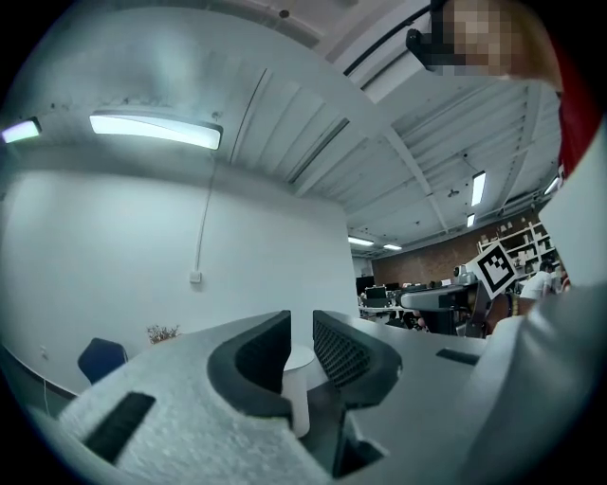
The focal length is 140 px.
Work out how far the point at 322,281 is from the camera's viewpoint. Use metres.
Approximately 1.74 meters
Work out how far the point at 310,115 is from the camera's viewpoint. Use metres.
Approximately 1.07 meters
Work out how far the point at 381,280 is from the camera's viewpoint. Use metres.
Approximately 5.15 meters
Work out how far the point at 371,194 is from the camera's viewpoint. Use metres.
Approximately 2.27 meters
Work out how far the point at 215,149 is from the camera's viewpoint. Use metres.
Approximately 0.92 meters
